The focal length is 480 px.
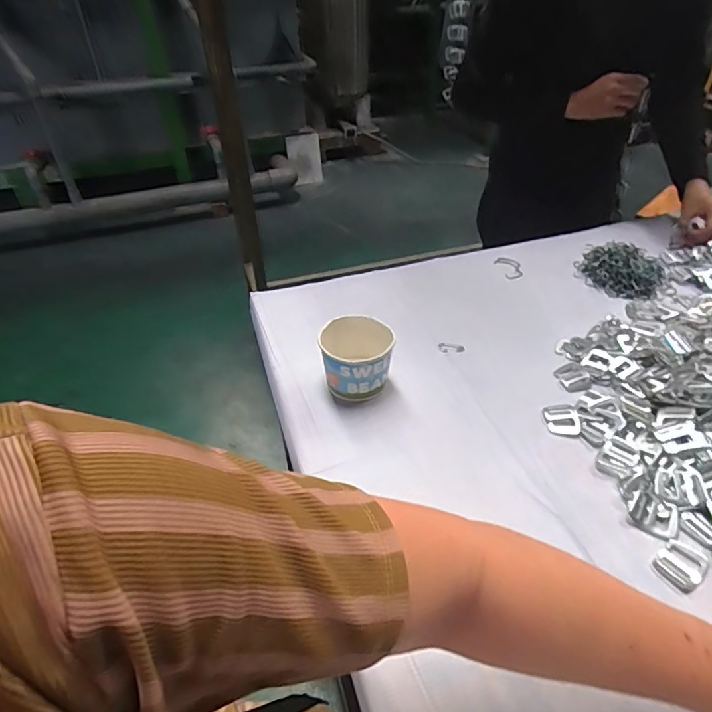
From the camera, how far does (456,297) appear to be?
0.782 meters

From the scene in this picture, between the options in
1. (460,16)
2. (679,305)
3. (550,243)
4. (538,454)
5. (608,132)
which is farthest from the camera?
(460,16)

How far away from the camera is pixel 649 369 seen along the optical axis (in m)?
0.610

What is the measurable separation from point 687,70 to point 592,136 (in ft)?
0.697

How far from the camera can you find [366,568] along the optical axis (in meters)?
0.215

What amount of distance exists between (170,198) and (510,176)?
6.635ft

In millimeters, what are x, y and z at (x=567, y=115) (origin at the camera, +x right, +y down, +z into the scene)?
(404, -460, 921)

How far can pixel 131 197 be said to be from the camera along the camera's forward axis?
98.65 inches

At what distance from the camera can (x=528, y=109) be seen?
1076mm

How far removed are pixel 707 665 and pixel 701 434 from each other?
11.83 inches

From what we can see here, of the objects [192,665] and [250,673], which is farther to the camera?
[250,673]

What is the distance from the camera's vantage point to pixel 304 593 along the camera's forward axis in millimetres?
191

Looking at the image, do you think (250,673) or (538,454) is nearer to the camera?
(250,673)

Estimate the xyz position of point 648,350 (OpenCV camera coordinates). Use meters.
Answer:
(0.385, -0.007, 0.634)

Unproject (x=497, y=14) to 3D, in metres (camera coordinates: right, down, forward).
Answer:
(0.260, -0.626, 0.884)

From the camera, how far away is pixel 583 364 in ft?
2.118

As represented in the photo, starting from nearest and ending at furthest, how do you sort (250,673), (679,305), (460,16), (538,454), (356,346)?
(250,673), (538,454), (356,346), (679,305), (460,16)

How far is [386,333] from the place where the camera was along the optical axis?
620 millimetres

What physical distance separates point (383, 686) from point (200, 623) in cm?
27.0

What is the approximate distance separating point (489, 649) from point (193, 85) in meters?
2.660

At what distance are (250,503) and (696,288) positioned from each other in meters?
0.856

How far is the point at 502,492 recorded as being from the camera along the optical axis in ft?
1.685

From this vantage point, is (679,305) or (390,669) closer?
(390,669)
